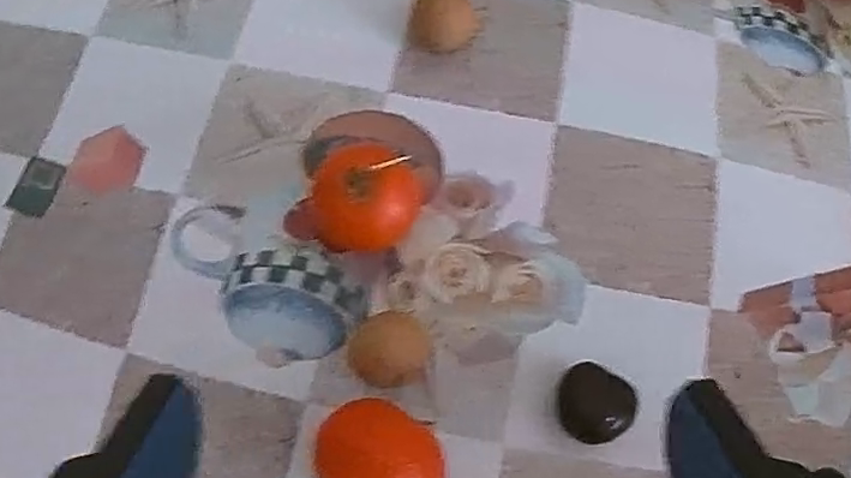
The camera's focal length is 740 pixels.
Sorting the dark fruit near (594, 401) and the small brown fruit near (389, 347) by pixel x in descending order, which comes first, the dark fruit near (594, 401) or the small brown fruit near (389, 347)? the dark fruit
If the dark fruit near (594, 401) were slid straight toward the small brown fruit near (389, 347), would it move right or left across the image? left
